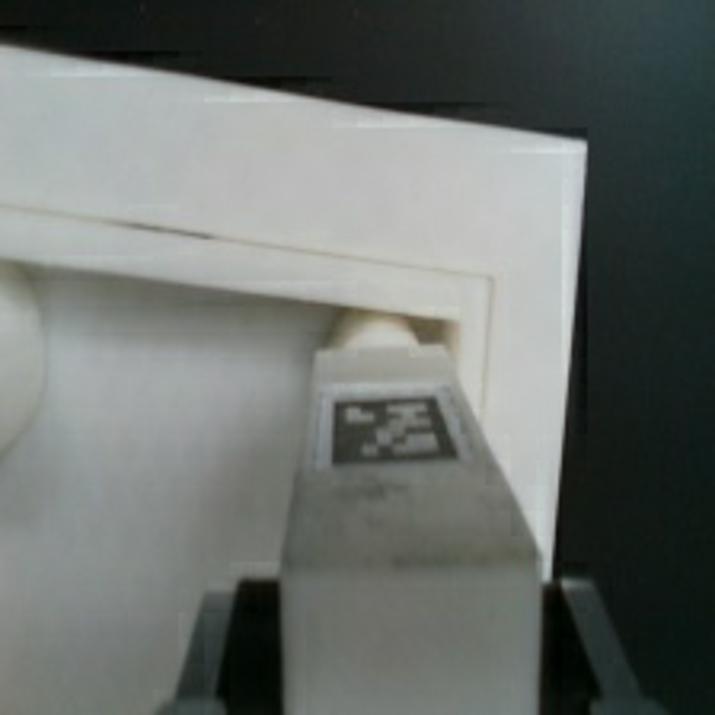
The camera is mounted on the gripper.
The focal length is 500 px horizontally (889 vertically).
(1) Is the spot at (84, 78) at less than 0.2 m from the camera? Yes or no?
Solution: yes
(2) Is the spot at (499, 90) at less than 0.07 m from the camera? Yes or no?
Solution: no
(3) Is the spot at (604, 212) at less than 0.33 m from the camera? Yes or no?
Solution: yes
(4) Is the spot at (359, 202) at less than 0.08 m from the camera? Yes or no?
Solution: no
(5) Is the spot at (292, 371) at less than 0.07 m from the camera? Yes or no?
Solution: no
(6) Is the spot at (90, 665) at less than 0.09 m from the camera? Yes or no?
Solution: no
